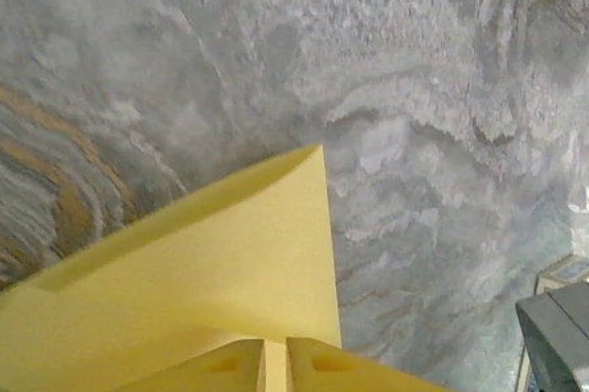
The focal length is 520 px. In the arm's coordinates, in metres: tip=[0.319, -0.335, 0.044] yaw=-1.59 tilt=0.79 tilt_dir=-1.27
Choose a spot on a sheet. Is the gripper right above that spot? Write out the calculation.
Sheet: pixel (222, 264)
Where the gripper would land: (188, 314)
Error right in the image ≈ 0.010 m
Error up in the image ≈ 0.008 m
Image right, in the arm's axes = (cos(yaw), sin(yaw)) = (cos(-1.59), sin(-1.59)) = (-0.019, -1.000)
Image up, in the arm's axes = (-sin(yaw), cos(yaw)) = (1.000, -0.019)
Move = error right * image right + error up * image up = 0.010 * (-0.019, -1.000) + 0.008 * (1.000, -0.019) = (0.008, -0.010) m
Goal = tip + move = (0.319, -0.335) + (0.008, -0.010) = (0.327, -0.345) m
Distance to move = sqrt(0.008^2 + (-0.010)^2) = 0.013 m
Lined up (within 0.02 m)? 0.013 < 0.02, so yes
